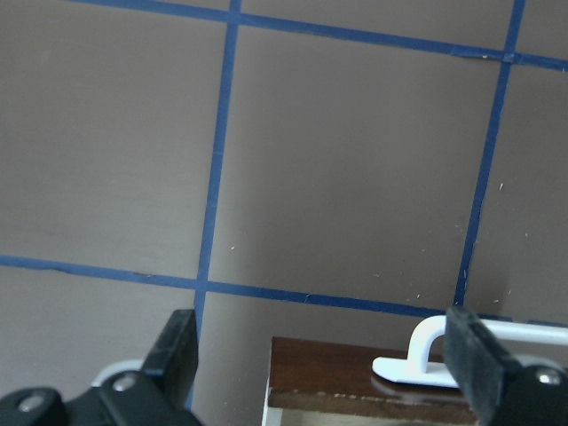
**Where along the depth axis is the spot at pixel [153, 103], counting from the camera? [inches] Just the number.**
14.3

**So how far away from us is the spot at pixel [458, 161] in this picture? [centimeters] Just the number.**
37.3

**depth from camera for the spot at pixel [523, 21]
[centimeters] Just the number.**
35.9

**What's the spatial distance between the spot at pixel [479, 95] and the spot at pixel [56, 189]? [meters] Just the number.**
0.386

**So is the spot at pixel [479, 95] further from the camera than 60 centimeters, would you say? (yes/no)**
No.

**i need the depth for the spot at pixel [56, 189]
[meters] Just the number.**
0.371

